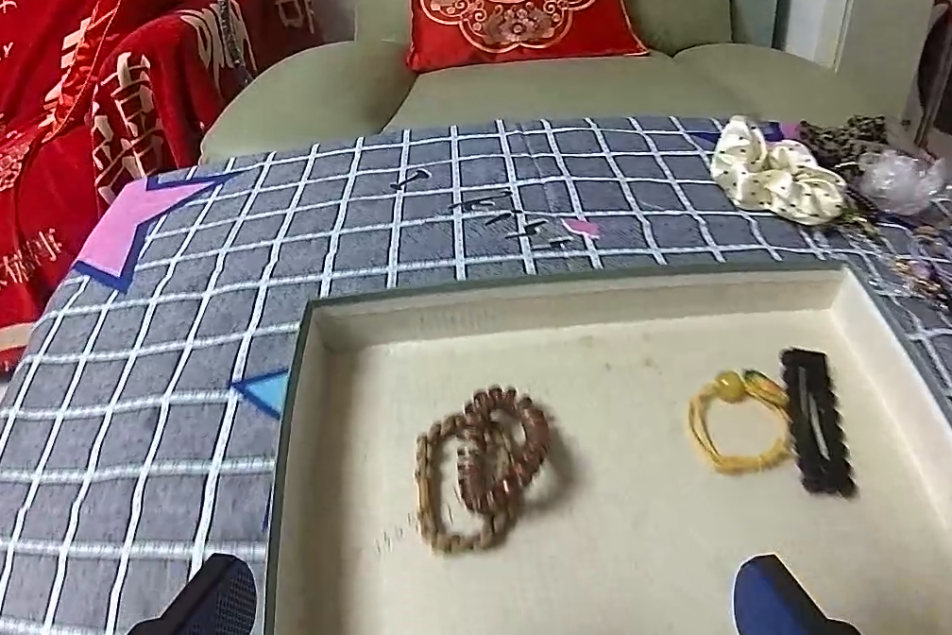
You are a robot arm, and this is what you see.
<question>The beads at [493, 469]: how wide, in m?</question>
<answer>Around 0.050m.</answer>
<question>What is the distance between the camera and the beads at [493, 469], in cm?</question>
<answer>Around 22.7cm.</answer>
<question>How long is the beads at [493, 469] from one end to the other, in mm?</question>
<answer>Around 74mm.</answer>
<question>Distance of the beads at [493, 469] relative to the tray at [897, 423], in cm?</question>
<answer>Around 20.5cm.</answer>
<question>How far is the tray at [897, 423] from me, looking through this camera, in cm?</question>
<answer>Around 24.3cm.</answer>
